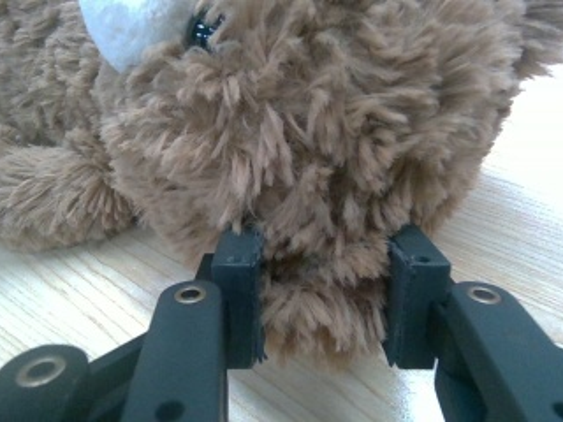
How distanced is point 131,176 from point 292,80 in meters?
0.047

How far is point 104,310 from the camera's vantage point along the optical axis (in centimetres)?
14.9

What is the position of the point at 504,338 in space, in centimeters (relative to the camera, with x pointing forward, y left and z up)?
(5.8, -3.4, -1.9)

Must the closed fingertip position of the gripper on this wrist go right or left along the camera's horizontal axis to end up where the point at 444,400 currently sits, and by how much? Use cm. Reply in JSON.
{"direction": "right", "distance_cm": 2.1}

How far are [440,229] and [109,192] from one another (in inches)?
5.40

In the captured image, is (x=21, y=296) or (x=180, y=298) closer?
(x=180, y=298)

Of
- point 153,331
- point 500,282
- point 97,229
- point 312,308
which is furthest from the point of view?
point 97,229

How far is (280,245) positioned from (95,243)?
123 millimetres

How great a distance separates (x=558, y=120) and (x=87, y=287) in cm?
22.3

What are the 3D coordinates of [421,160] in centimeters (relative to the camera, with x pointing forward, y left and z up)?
(8.0, -2.9, 1.1)

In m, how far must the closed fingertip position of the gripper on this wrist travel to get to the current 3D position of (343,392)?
0.049

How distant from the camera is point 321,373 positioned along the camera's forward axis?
0.119 m

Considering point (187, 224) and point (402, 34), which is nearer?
point (402, 34)

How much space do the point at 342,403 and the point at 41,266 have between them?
141 mm

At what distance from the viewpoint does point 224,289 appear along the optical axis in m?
0.074

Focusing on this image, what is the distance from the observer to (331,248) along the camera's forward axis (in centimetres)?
8.4

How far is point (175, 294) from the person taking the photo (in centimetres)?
7.0

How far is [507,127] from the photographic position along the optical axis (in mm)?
179

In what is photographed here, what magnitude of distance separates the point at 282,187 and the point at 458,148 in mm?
39

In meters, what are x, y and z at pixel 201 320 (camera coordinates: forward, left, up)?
(0.063, 0.013, -0.018)

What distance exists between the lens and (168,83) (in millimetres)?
83

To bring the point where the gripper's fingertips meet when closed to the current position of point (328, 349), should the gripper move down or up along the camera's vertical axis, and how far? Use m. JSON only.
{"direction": "down", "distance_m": 0.025}

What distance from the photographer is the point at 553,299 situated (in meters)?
0.122

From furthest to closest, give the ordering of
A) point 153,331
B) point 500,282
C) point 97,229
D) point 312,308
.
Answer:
point 97,229, point 500,282, point 312,308, point 153,331

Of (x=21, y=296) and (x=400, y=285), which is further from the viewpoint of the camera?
(x=21, y=296)

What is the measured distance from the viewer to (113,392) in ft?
0.200

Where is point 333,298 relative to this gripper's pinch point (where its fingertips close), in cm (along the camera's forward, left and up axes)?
(-2.8, -0.3, -1.3)
